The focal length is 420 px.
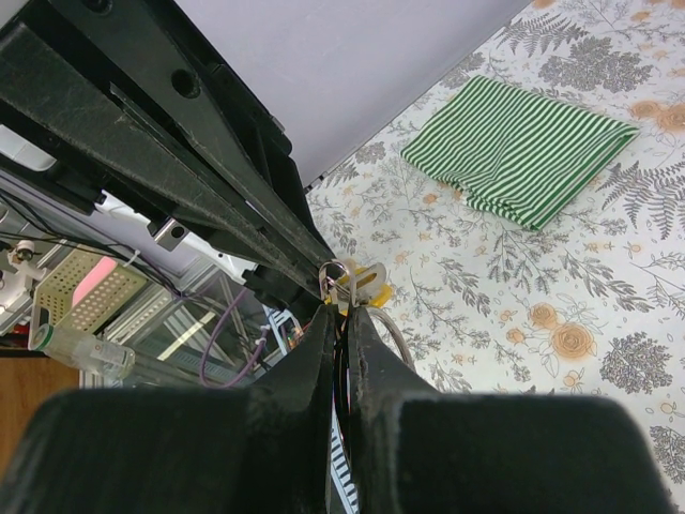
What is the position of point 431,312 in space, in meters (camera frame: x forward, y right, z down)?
(0.544, 0.111, 0.065)

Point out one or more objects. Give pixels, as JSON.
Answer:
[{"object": "thin keyring", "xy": [398, 341]}, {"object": "yellow-tagged key", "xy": [366, 281]}]

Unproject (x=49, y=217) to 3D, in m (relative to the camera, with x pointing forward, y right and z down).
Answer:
(0.674, -0.482, -0.071)

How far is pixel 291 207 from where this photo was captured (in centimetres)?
17.4

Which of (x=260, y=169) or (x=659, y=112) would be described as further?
(x=659, y=112)

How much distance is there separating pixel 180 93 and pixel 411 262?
19.21 inches

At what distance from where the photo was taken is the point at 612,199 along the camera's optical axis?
495 mm

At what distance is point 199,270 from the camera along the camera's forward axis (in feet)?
2.793

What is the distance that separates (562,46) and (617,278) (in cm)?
41.4

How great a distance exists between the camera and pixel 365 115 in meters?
0.820

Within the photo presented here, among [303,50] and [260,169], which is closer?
[260,169]

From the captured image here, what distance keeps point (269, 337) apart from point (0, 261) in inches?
39.34

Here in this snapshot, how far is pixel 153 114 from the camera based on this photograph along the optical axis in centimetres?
13.7

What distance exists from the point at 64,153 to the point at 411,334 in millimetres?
455

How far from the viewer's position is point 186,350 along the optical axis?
0.762 m

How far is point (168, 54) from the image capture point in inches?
5.21

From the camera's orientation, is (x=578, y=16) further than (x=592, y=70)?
Yes

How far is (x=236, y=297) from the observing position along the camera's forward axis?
0.784m
